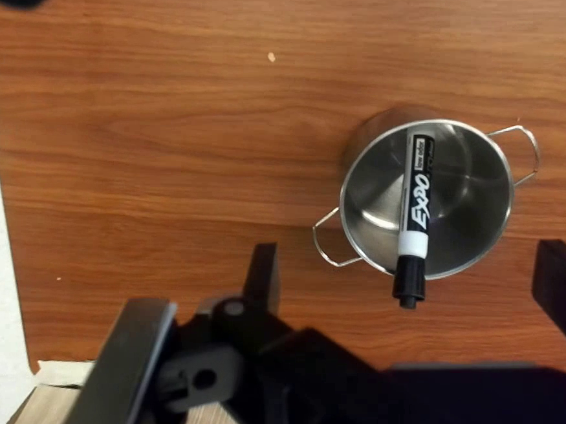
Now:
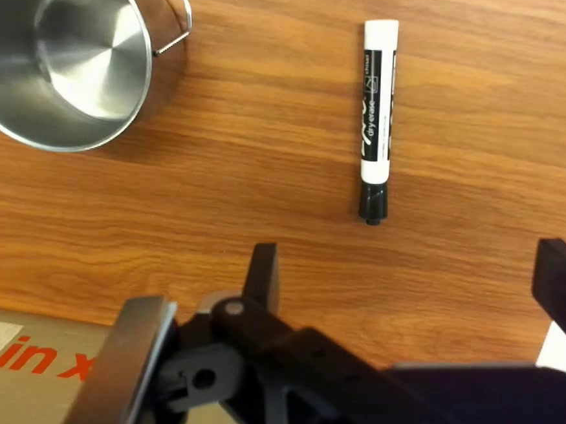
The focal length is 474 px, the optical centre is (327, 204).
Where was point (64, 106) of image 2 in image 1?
[375, 234]
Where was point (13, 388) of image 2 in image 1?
out of view
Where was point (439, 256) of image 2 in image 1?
out of view
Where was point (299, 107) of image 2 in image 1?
[560, 207]
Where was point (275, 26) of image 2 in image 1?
[544, 145]
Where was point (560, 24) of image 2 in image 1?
out of view
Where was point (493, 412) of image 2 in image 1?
on the gripper
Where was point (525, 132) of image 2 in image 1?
out of view
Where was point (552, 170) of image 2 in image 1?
out of view
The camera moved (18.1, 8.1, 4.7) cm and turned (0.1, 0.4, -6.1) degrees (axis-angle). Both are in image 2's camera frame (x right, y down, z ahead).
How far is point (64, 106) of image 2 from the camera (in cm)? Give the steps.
Same point in image 1: (375, 234)
Lens distortion: small
Corrected for the turn = (375, 234) rotated by (-0.1, -0.4, 6.1) degrees = (368, 240)
Disparity in x = 368 - 64 = 304 px
Pixels from centre = 368 - 327 = 41 px
Depth = (focal length × move right - pixels from centre × move ahead) / disparity = (474 × 18.1 - 41 × 4.7) / 304 = (8579.4 - 192.7) / 304 = 8386.7 / 304 = 27.6 cm
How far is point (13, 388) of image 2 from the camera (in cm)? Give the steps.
Same point in image 1: out of view, so can't triangulate
Depth ≈ 29.3 cm
